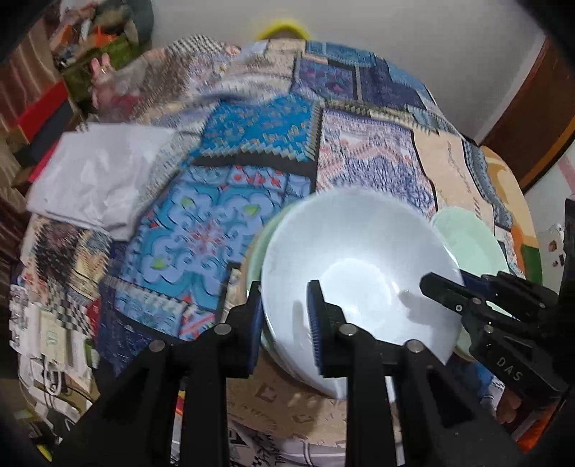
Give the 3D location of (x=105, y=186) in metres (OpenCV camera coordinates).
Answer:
(-0.411, -0.103, 0.364)

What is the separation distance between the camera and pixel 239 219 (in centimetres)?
21.4

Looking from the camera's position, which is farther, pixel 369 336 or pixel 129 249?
pixel 129 249

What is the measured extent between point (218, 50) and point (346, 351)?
93.9 cm

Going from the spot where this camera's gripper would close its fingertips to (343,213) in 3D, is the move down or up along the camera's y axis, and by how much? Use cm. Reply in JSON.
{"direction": "up", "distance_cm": 4.7}

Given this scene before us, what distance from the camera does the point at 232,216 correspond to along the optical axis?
0.704ft

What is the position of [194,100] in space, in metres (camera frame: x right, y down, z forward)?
(-0.212, -0.300, 0.403)

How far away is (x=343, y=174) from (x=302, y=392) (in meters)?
0.241

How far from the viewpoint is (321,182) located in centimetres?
25.1

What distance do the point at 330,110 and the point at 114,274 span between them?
40.1 centimetres

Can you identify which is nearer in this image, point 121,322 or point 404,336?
point 404,336

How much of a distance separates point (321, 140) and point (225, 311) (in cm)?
25.0

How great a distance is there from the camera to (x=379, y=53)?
3.514ft

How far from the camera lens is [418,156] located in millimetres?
305

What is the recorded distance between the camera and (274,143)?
0.269 meters

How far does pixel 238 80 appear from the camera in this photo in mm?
421

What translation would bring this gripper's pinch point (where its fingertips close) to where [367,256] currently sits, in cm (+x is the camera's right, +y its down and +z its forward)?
(5.9, -1.7, 2.4)

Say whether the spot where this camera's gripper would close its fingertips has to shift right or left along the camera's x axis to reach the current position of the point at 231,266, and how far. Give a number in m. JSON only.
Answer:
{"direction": "left", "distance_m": 0.050}

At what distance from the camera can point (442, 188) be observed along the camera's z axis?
264 millimetres

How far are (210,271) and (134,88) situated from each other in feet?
2.612

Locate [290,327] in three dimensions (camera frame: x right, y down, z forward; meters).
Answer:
(0.002, 0.055, 0.118)

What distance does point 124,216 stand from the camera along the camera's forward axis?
1.171 ft

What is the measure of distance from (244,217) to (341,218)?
4.14 inches

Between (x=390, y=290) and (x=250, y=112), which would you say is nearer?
(x=390, y=290)

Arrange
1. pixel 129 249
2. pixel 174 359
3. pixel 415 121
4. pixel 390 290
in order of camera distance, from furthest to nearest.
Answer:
pixel 415 121 → pixel 129 249 → pixel 390 290 → pixel 174 359

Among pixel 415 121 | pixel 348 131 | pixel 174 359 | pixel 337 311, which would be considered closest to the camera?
pixel 174 359

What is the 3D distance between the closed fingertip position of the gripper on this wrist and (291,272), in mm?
11
